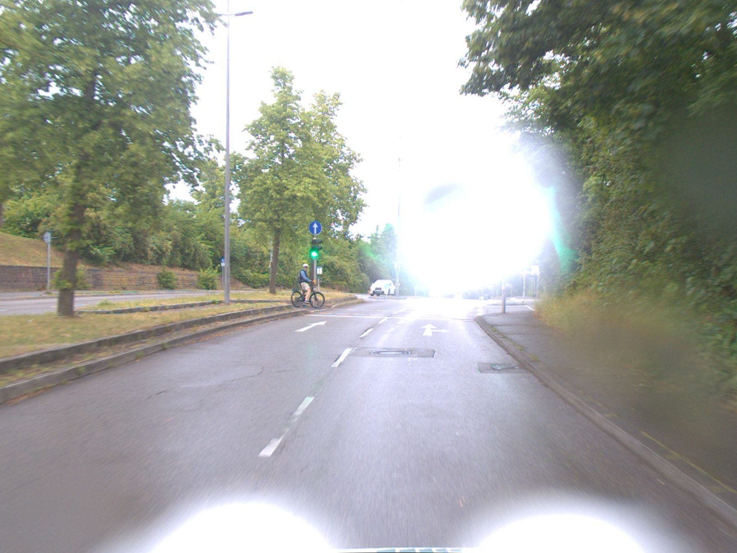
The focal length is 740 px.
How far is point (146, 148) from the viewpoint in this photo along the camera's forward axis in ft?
47.2

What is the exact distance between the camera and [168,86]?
1475 centimetres

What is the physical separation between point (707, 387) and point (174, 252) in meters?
55.4

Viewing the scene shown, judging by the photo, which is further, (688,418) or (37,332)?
(37,332)

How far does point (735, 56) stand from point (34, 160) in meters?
11.9

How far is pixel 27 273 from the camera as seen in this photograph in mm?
39090

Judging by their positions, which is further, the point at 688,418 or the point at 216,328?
the point at 216,328

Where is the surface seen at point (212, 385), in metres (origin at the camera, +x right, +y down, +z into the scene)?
(-2.03, 1.36, 9.81)

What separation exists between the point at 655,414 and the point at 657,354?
3556 mm

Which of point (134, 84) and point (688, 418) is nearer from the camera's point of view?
point (688, 418)

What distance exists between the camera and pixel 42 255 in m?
44.9

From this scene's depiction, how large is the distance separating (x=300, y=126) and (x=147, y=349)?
2448 cm

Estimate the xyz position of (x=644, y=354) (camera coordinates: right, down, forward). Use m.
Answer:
(4.06, 1.09, 10.82)

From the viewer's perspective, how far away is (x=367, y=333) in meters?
19.8

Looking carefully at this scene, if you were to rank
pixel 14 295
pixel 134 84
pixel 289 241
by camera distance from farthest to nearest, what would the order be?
pixel 289 241 → pixel 14 295 → pixel 134 84

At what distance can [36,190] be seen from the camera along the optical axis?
16607mm

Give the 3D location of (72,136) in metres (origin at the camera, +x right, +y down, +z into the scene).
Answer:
(-6.55, -2.95, 16.73)

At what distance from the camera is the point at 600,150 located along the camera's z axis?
18.3 m

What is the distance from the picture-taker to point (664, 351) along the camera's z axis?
1026 cm

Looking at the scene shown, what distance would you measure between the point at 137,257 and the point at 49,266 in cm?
1027

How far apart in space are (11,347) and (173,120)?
19.9 feet

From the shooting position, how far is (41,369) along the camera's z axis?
31.8ft

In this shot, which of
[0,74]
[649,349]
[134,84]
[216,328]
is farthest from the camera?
[216,328]
